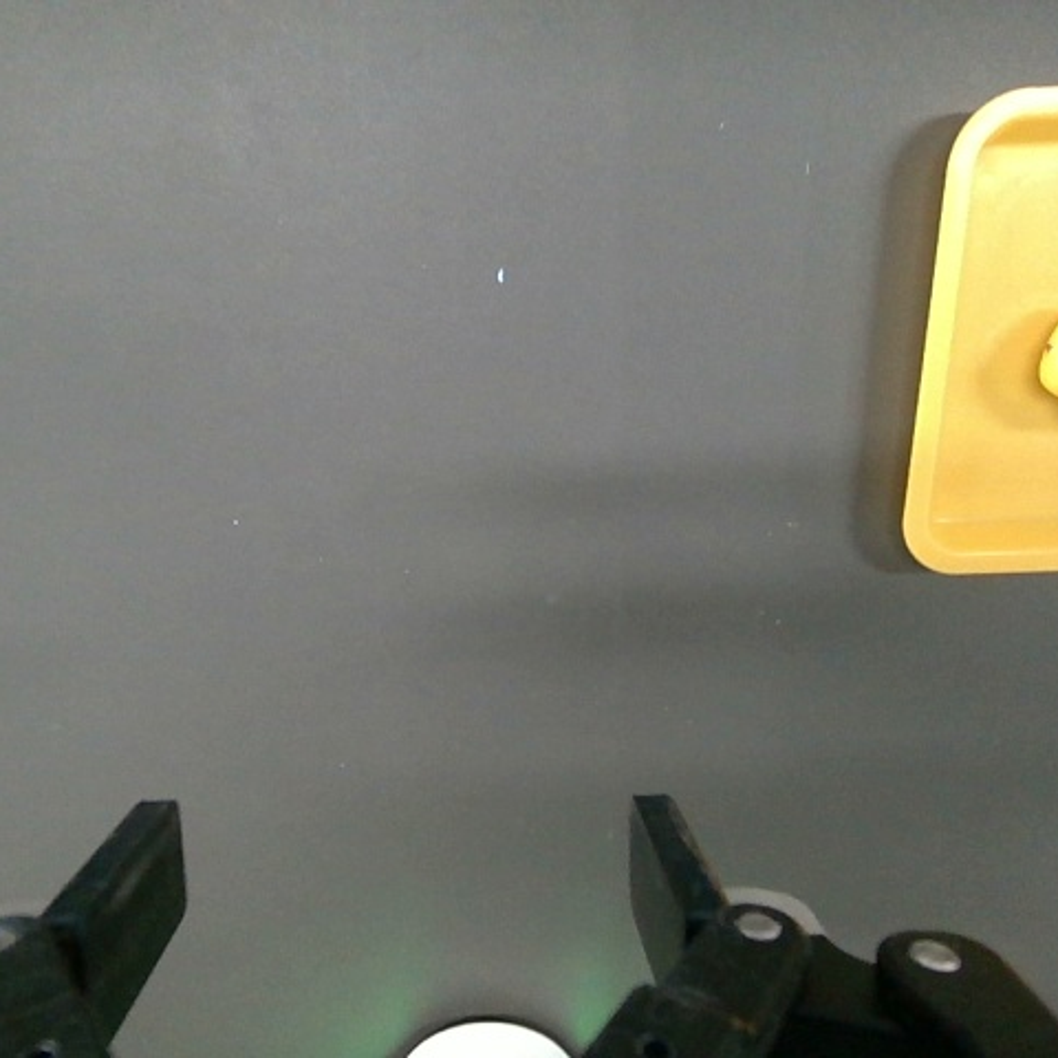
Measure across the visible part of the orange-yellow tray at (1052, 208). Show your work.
True size ≈ 26.4 cm
Opposite edges: (1032, 89), (1032, 569)
Size in pixels = 569 - 89 = 480 px
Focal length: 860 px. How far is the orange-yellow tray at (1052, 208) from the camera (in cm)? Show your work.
Distance = focal length × true size / size in pixels = 860 × 26.4 / 480 = 47.3 cm
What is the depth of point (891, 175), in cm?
46.7
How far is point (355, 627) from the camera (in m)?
0.550
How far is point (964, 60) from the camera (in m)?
0.450
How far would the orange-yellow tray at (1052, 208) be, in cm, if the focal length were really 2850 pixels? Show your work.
Distance = focal length × true size / size in pixels = 2850 × 26.4 / 480 = 156.8 cm
